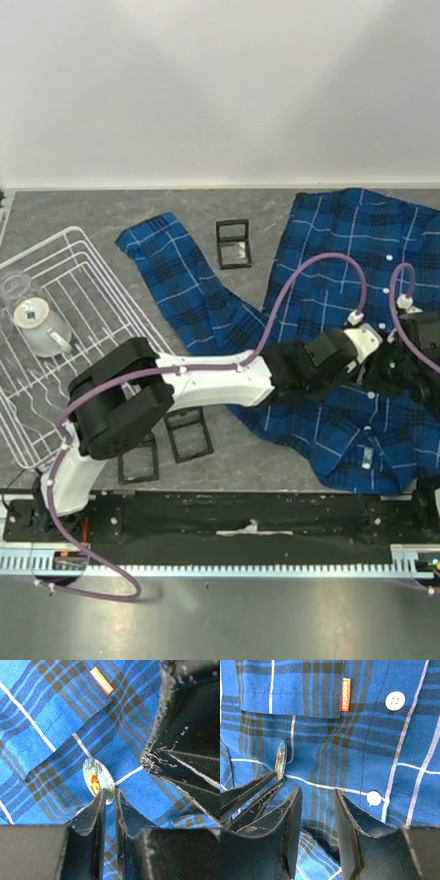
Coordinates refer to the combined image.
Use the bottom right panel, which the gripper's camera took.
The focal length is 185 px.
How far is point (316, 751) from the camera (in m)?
0.18
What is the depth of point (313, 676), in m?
0.15
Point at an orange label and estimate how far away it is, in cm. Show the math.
Position in the image: (345, 694)
Edge pixels: (345, 711), (347, 678)
Apparent size = sqrt((347 - 345)^2 + (711 - 678)^2) = 33 px
Real size: about 2.6 cm
Distance = focal length * real size / apparent size = 185 * 2.6 / 33 = 14.6 cm
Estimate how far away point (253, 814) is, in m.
0.14
